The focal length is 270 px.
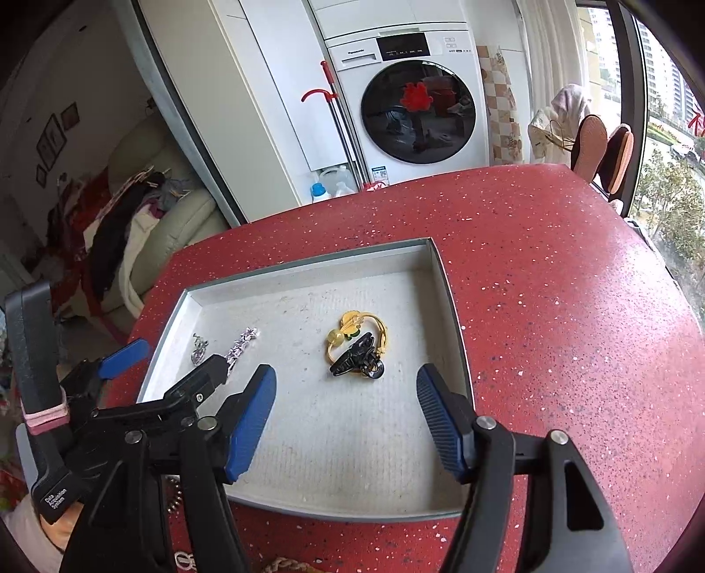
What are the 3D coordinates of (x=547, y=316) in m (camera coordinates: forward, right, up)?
(0.180, 0.168, -0.013)

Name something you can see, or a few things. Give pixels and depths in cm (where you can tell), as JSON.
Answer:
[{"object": "yellow hair tie", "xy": [353, 331]}, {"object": "chain", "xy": [282, 564]}, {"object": "shallow white tray", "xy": [441, 284], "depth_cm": 20.2}, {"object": "silver star hair clip", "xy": [243, 342], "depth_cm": 25.0}, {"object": "pink heart clip", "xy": [198, 351], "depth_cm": 25.9}, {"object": "red speckled table", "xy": [551, 309], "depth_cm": 18.2}]

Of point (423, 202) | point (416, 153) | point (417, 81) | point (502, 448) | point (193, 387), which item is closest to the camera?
point (502, 448)

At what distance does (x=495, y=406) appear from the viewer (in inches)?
6.08

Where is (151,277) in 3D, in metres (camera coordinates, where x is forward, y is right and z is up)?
(0.828, -0.726, 0.087)

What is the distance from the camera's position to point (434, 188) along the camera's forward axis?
1.114 ft

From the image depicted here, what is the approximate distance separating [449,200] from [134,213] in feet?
3.880

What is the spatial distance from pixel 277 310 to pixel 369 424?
0.148 meters

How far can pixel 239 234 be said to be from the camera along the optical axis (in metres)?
0.421

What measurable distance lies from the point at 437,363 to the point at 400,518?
113 millimetres

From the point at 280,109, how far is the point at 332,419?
1180mm

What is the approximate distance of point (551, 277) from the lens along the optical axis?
19.9cm

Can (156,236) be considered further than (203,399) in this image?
Yes

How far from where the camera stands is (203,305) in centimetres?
31.2

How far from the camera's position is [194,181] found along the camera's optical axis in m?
1.067

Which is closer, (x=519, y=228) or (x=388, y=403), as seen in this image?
(x=388, y=403)

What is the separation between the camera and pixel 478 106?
2.743ft

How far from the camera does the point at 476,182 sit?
326 millimetres
